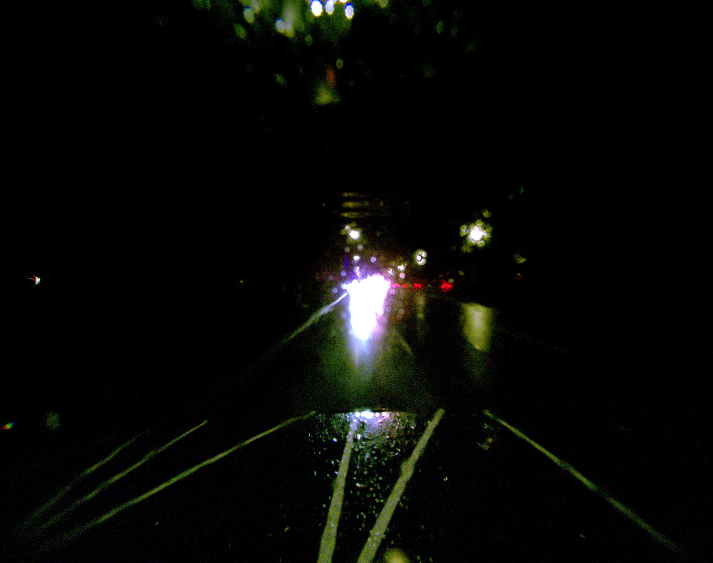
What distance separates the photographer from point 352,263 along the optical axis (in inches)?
2328

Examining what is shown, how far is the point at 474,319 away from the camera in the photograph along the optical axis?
10.3 meters

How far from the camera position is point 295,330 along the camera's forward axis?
792cm

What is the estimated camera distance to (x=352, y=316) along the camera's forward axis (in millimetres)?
12062

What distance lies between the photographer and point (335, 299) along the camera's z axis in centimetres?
2170

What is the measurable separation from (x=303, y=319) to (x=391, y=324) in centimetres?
351

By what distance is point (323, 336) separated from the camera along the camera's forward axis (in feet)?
25.4

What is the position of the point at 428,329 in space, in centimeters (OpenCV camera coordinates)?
(241, 154, 850)

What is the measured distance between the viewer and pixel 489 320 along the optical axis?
990 centimetres

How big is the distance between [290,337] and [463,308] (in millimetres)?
10651

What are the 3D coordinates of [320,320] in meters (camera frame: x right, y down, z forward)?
(-1.69, 1.64, 11.34)

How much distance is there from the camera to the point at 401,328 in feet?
29.3

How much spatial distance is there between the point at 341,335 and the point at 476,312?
7621 mm

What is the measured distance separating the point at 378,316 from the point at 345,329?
3.57 m

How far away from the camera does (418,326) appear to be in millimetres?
9095

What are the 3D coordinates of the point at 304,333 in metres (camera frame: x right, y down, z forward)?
(-1.78, 1.64, 8.40)
